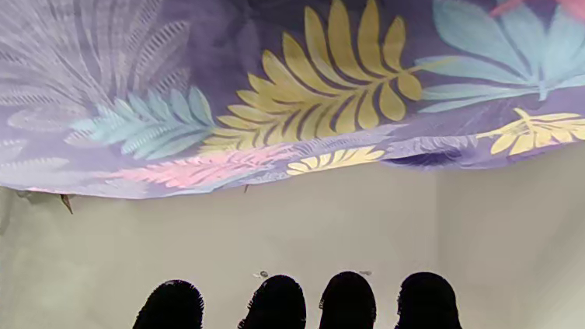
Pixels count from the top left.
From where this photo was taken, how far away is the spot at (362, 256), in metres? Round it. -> ~0.61 metres
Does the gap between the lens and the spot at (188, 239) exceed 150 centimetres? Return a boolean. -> false
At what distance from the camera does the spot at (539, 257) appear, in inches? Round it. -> ~23 inches
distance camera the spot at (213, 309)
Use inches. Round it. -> ~24 inches
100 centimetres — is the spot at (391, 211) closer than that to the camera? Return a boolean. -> true
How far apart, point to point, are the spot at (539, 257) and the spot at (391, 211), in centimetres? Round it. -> ~22 centimetres
